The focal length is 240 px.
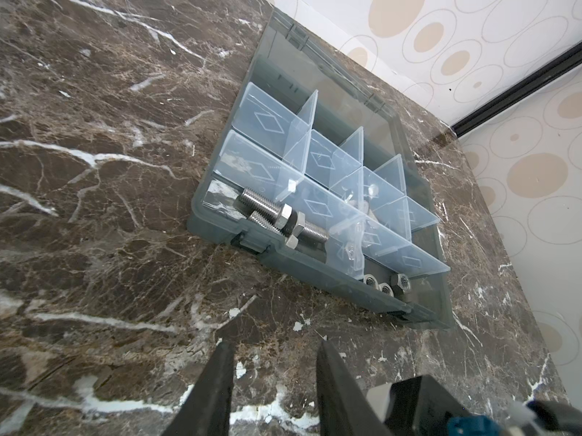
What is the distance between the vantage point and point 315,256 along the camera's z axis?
0.876 feet

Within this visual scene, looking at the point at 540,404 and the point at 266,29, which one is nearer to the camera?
the point at 540,404

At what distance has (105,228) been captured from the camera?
16.8 cm

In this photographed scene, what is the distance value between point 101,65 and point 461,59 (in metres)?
0.736

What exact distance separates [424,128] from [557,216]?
1.154 ft

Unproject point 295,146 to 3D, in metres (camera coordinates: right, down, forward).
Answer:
(0.004, -0.072, 0.266)

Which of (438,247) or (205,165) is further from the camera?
(438,247)

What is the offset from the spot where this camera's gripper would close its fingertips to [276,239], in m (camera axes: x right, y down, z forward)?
(-0.004, -0.035, 0.095)

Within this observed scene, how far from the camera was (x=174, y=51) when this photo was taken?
0.263 m

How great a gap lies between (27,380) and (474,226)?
0.689 m

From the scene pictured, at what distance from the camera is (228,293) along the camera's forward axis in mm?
202

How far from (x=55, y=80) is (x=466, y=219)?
0.675 metres

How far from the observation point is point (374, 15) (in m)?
0.506

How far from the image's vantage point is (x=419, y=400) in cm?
11.7

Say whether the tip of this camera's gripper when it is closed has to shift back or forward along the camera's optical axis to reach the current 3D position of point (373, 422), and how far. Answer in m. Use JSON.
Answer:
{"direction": "back", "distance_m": 0.032}

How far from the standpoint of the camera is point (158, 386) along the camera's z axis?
15.4 cm

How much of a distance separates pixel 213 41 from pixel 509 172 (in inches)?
30.76

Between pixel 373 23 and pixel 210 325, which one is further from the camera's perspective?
pixel 373 23

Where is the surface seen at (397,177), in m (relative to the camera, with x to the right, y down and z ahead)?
(0.137, -0.050, 0.329)

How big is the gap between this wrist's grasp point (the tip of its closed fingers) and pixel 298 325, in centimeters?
14.3

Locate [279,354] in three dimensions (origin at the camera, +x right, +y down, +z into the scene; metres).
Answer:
(-0.010, 0.109, 0.209)

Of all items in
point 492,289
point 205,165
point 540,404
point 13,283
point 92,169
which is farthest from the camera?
point 492,289

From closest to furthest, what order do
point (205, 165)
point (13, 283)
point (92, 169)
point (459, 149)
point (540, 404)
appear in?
point (540, 404), point (13, 283), point (92, 169), point (205, 165), point (459, 149)

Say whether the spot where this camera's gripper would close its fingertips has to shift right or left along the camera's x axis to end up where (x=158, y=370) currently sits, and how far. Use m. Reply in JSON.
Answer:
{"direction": "left", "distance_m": 0.081}

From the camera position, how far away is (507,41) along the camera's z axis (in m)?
0.586

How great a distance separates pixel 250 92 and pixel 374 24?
1.466 ft

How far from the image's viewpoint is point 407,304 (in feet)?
0.813
